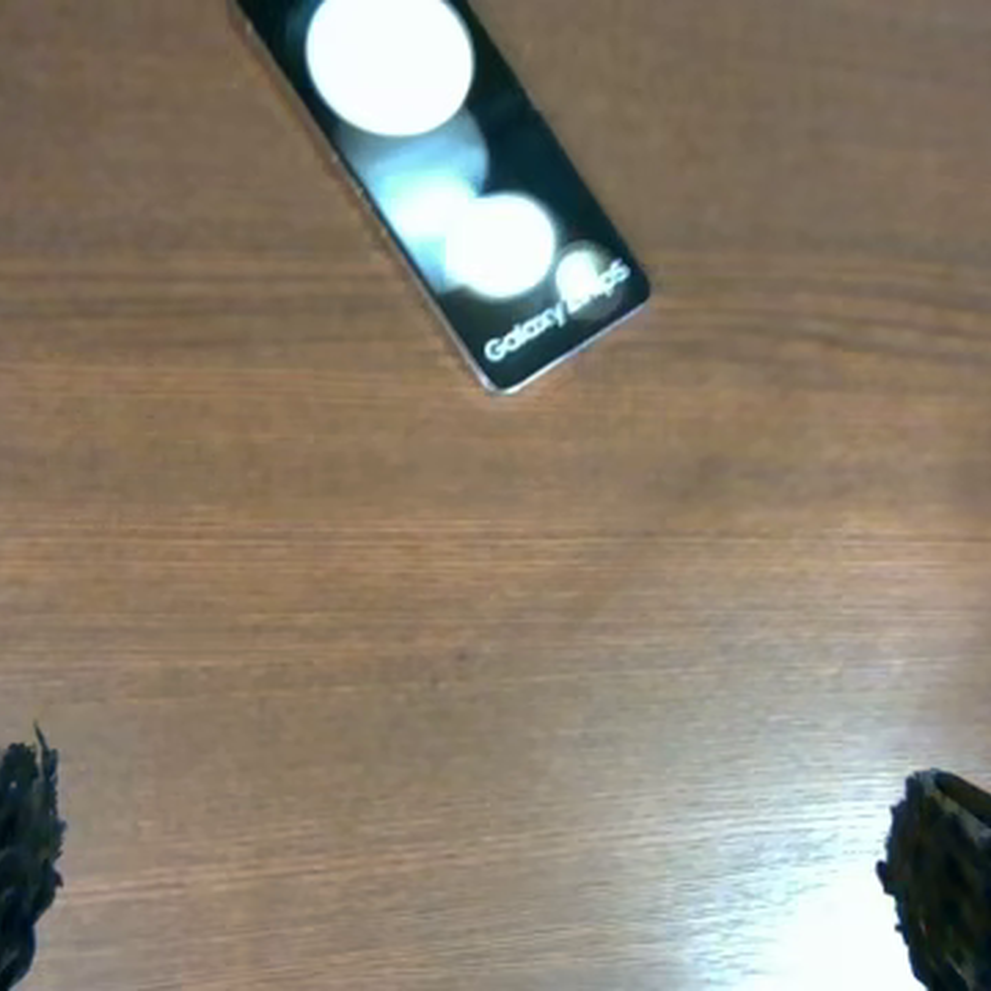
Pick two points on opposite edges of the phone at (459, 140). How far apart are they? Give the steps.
Real size ≈ 6.9 cm
Edges: (366, 203), (527, 96)
Apparent size = √((527 − 366)² + (203 − 96)²) = 193 px
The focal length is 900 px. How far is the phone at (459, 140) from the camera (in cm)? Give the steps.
Distance = focal length × real size / apparent size = 900 × 6.9 / 193 = 32.2 cm
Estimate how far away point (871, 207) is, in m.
0.343
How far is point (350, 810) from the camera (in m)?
0.288
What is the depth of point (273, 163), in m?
0.300
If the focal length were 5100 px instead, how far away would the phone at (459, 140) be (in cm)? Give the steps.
Distance = focal length × real size / apparent size = 5100 × 6.9 / 193 = 182.3 cm
